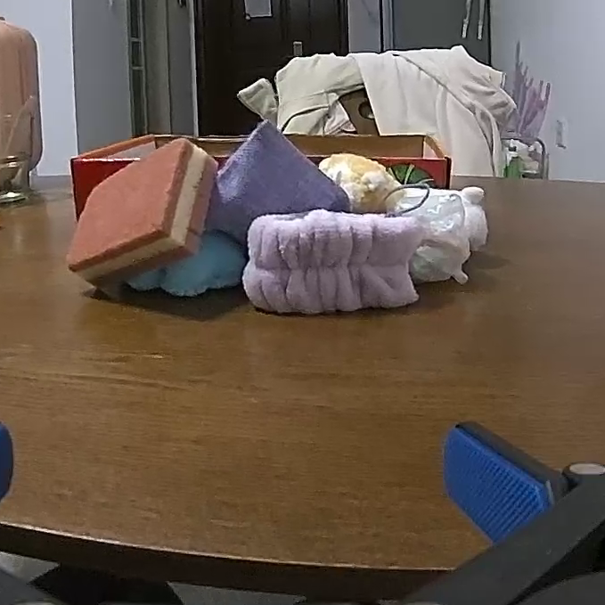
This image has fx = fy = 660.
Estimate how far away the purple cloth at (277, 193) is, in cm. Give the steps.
True span ~ 6.7 cm
Edge pixels: (236, 238), (310, 160)
Span in pixels = sqrt((310 - 236)**2 + (238 - 160)**2) = 108 px
Distance from the camera = focal length * true span / span in pixels = 660 * 6.7 / 108 = 40.9 cm
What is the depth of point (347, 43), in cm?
476.5
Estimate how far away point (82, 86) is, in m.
3.085
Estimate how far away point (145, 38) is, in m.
4.166
